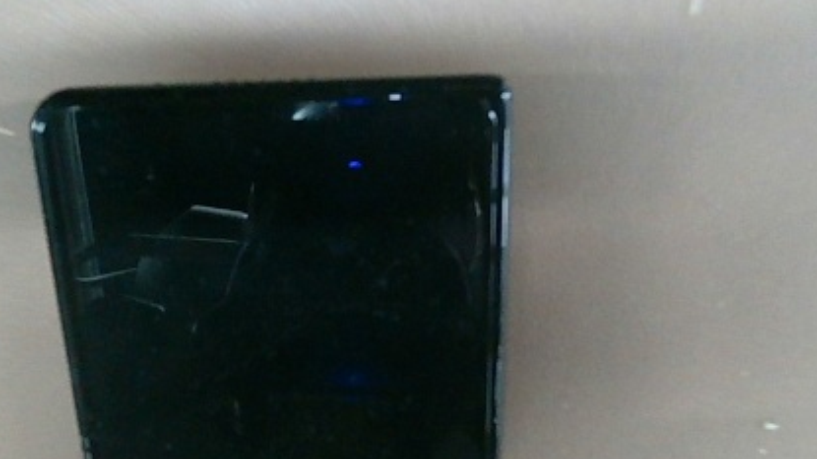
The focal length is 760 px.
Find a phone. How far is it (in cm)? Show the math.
Location: (280, 251)
Endpoints: (79, 417), (496, 412)
Size in the image = sqrt((496 - 79)**2 + (417 - 412)**2) = 417 px
Real size ~ 7.0 cm
Distance = focal length * real size / size in the image = 760 * 7.0 / 417 = 12.8 cm
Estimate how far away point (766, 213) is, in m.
0.142
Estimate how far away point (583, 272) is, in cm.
14.5
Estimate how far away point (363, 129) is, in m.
0.109
